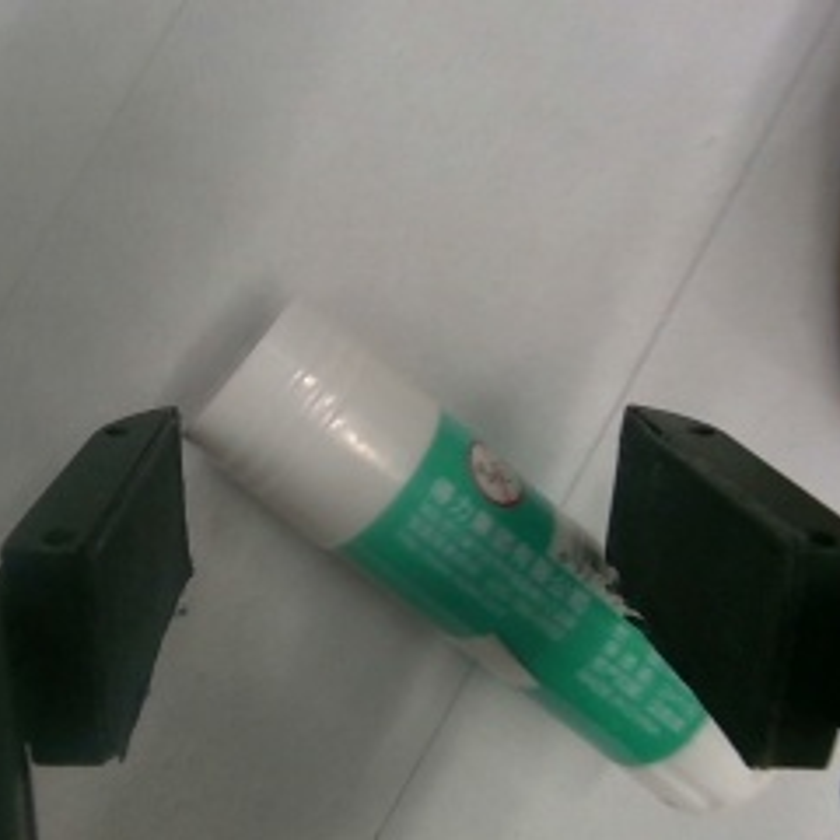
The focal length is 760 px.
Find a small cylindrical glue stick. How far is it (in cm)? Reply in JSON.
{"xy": [323, 432], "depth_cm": 9.5}
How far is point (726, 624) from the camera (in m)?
0.072
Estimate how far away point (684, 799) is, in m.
0.112
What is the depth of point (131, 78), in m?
0.112
